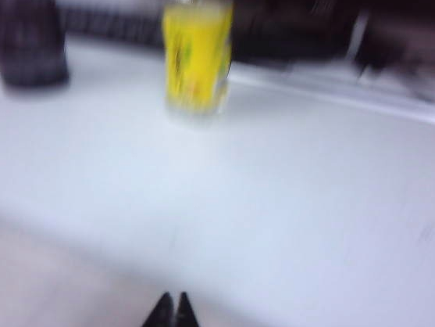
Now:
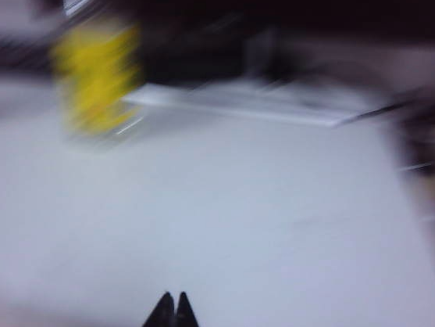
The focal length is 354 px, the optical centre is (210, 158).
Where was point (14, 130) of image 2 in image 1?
[109, 99]
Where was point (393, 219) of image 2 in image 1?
out of view
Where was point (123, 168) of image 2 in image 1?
[217, 150]
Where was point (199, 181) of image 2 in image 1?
[297, 173]
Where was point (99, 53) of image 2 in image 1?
[207, 27]
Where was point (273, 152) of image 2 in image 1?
[379, 149]
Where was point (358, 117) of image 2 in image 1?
out of view
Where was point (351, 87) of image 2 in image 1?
out of view
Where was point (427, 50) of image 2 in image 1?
out of view
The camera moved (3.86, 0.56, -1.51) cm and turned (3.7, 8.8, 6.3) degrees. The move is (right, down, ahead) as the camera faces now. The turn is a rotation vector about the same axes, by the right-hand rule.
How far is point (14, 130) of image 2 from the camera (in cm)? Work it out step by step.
Same point in image 1: (109, 99)
Lens distortion: small
Without the rotation = (109, 99) rotated by (-3.7, -8.8, -6.3) degrees = (43, 135)
Disparity in x = 43 - 14 = 29 px
Pixels from centre = 43 - 210 = -167 px
Depth = (focal length * move right - pixels from centre * move ahead) / disparity = (354 * 3.86 - (-167) * (-1.51)) / 29 = (1366.44 - 252.17) / 29 = 1114.27 / 29 = 38.4 cm
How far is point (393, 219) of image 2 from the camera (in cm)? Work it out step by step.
Same point in image 1: out of view, so can't triangulate
Depth ≈ 28.0 cm
